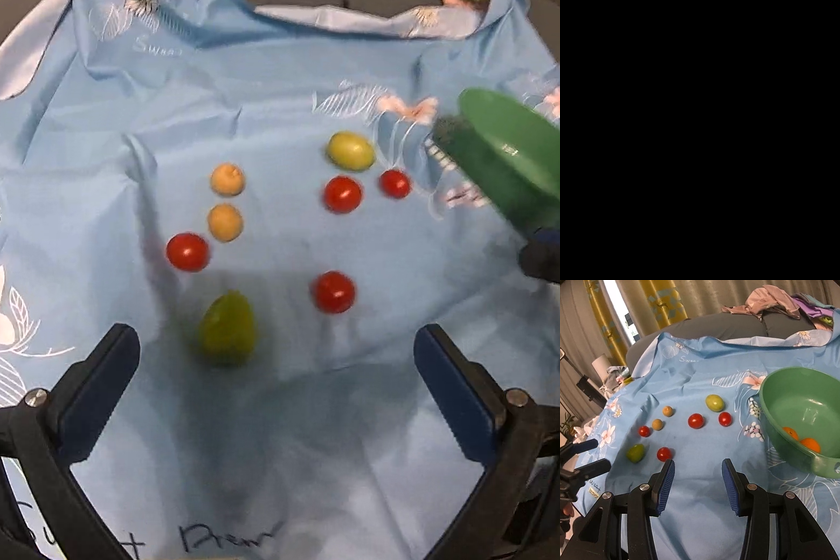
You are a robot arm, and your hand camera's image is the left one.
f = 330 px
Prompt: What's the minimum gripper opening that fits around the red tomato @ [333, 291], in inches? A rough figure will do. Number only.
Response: 1

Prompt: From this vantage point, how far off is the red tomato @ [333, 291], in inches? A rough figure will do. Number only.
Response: 8

